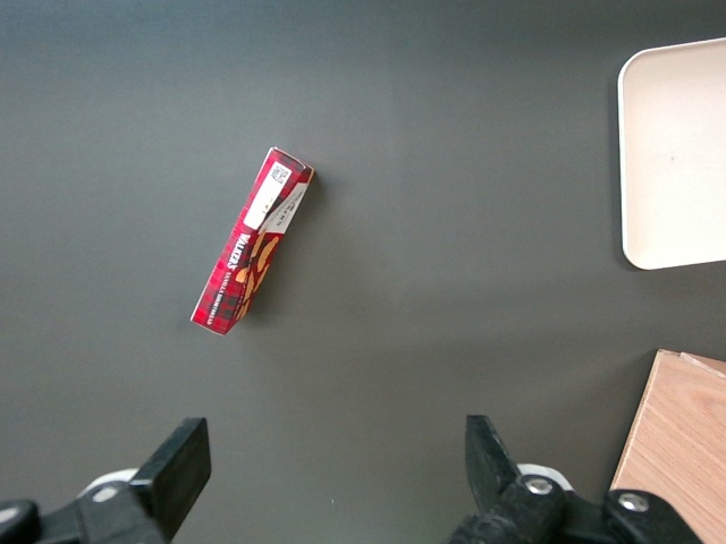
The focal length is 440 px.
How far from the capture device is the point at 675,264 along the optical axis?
566mm

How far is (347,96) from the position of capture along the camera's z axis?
537 millimetres

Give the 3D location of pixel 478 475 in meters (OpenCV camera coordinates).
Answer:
(0.032, 0.057, 0.125)

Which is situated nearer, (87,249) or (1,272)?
(1,272)

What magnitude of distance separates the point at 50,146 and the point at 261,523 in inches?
22.86

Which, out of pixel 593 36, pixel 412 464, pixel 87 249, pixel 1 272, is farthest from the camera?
pixel 412 464

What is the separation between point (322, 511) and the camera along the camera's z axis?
2.067ft

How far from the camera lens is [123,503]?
0.304ft

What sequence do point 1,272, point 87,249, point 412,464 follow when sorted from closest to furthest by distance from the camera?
point 1,272 → point 87,249 → point 412,464

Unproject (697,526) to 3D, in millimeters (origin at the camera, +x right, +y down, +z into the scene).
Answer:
(358, 269, 476)

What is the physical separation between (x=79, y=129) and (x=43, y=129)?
4.5 cm

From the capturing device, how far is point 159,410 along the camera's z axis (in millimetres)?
603

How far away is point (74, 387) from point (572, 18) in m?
0.793

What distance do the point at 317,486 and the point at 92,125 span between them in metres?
0.563

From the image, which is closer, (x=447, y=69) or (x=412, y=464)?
(x=447, y=69)

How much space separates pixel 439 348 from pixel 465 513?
26.0 cm

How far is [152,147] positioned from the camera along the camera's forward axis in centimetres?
54.7

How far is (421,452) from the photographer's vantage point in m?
0.616

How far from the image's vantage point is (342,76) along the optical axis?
1.749 feet

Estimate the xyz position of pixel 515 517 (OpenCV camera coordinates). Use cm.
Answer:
(2.9, 4.7, 8.6)

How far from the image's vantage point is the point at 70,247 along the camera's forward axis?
1.861 feet

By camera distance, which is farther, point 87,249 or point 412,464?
point 412,464
